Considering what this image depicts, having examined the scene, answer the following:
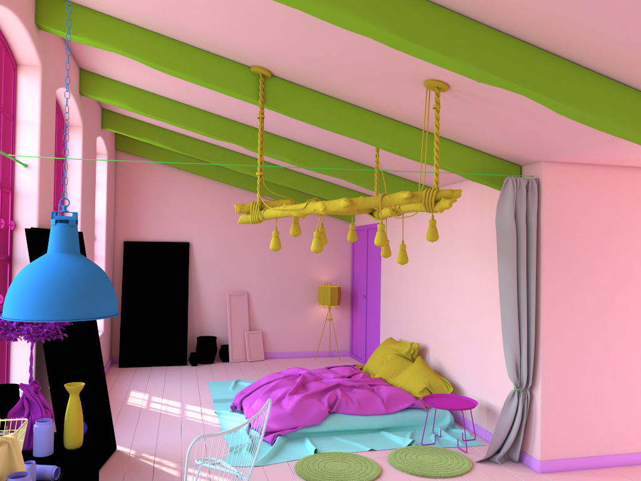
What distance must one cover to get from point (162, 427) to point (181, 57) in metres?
4.07

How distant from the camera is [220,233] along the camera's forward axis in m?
10.5

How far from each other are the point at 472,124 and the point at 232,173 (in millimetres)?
6308

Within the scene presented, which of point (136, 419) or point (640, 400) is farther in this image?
point (136, 419)

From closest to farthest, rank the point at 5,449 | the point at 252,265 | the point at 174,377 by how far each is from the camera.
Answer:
the point at 5,449
the point at 174,377
the point at 252,265

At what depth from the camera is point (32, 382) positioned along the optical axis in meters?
3.43

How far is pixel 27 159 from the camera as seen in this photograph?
15.5 ft

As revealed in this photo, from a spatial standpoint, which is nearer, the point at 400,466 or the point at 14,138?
the point at 14,138

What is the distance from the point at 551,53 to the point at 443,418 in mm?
4512

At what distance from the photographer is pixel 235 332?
1029cm

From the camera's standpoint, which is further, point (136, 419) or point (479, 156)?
point (136, 419)

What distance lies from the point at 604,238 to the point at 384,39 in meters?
3.47

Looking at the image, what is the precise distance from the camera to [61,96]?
241 inches

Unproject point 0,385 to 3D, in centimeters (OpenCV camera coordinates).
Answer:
(-246, 106, 427)

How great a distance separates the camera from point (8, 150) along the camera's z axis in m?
4.60

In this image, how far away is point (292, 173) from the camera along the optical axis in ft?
29.2

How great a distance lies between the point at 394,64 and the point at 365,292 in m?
6.53

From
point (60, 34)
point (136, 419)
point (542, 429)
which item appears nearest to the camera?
point (60, 34)

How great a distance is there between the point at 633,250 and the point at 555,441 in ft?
6.61

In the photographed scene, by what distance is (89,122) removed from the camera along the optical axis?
7.15m

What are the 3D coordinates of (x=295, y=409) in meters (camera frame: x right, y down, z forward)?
(-0.27, 1.80, 6.12)

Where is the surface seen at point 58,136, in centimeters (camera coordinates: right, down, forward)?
(-303, -127, 642)

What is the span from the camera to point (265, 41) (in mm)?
4294
